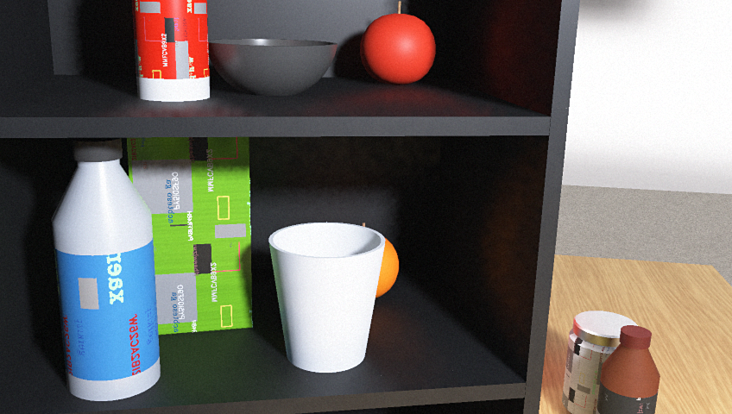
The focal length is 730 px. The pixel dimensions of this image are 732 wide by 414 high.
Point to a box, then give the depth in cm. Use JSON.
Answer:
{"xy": [198, 228], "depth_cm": 56.6}

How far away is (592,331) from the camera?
0.822 m

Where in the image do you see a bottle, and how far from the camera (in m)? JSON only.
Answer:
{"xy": [105, 278], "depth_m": 0.463}

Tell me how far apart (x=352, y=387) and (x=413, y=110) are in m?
0.197

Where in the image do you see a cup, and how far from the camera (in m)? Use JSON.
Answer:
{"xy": [326, 291], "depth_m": 0.503}

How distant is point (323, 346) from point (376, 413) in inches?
12.22

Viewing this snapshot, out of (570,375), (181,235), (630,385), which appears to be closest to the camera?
(181,235)

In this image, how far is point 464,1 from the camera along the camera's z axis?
643 millimetres

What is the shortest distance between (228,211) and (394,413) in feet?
1.161

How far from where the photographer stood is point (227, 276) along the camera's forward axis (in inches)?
22.93

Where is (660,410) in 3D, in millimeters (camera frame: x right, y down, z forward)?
(356, 246, 880)

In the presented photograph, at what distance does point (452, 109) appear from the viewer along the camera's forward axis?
0.496 metres

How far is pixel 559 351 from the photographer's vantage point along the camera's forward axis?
102.4cm

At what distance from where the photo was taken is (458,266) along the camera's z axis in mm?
678

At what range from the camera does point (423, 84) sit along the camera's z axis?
65.3 cm

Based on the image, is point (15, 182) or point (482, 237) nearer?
point (15, 182)

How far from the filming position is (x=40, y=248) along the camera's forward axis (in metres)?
0.593

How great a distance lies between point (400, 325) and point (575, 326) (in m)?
0.319

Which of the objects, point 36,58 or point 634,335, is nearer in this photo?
point 36,58

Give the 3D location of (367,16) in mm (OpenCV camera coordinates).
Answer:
(1, -179, 684)
